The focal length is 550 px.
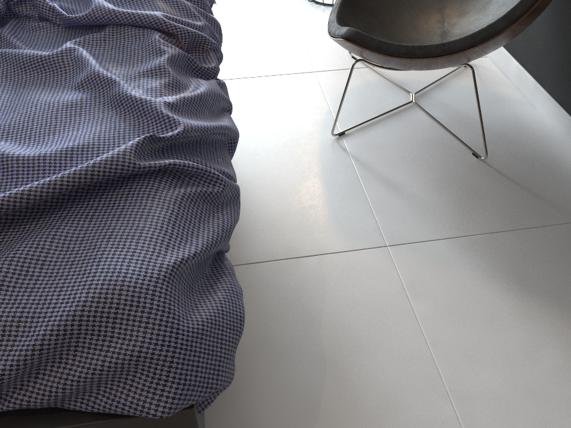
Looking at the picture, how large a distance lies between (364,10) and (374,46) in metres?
0.49

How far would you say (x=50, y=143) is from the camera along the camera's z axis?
4.25 feet

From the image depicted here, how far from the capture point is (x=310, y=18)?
114 inches

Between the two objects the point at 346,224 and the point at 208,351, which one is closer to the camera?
the point at 208,351

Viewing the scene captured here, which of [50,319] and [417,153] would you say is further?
[417,153]

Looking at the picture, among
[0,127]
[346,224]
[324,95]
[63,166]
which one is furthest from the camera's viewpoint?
[324,95]

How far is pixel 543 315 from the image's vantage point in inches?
63.0

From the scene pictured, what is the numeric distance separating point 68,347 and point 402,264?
1049mm

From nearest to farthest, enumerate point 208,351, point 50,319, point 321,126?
point 50,319
point 208,351
point 321,126

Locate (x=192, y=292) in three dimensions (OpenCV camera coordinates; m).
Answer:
(-0.19, 0.16, 1.13)

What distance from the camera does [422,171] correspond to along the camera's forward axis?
6.66ft

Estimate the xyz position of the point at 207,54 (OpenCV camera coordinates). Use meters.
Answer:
(-0.24, -0.50, 1.67)

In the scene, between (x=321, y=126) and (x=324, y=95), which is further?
(x=324, y=95)

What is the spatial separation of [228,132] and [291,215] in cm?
48

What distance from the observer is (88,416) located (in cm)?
103

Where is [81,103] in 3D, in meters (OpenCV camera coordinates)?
(-0.52, -0.28, 1.38)

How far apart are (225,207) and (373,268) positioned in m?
0.61

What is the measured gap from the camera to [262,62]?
2568 millimetres

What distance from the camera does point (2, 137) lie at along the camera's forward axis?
1323 millimetres

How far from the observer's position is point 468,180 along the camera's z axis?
2.00 m

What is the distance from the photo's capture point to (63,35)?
5.38 ft

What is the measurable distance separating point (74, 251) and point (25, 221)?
159 millimetres

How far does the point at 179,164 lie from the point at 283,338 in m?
0.60
